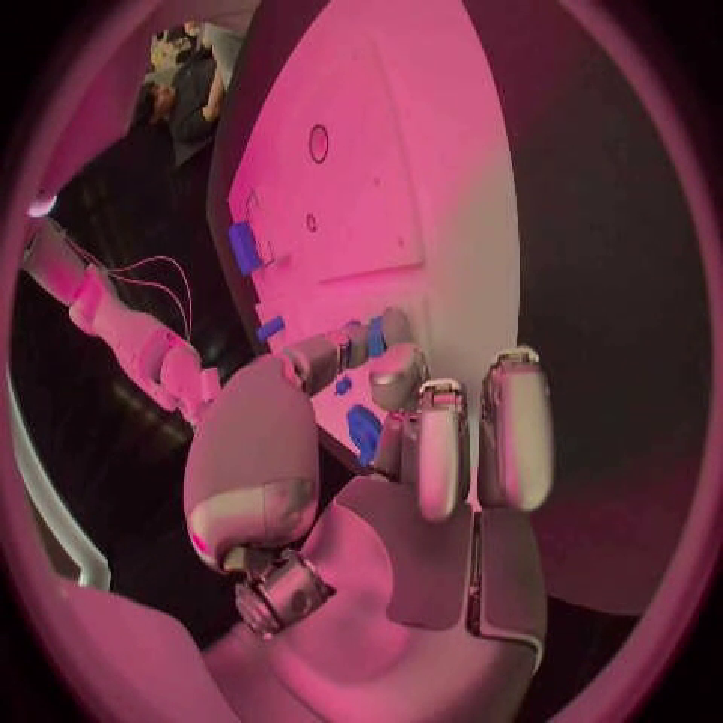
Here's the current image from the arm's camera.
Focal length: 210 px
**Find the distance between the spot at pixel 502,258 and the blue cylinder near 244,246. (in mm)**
295 mm.

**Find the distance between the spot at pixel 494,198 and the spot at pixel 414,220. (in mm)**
43 mm.

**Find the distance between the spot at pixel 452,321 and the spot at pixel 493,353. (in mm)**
28 mm.

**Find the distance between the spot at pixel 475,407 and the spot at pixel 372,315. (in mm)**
91 mm.

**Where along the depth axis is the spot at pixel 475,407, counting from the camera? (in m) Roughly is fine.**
0.12 m.

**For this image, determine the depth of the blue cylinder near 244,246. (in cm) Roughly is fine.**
24 cm.

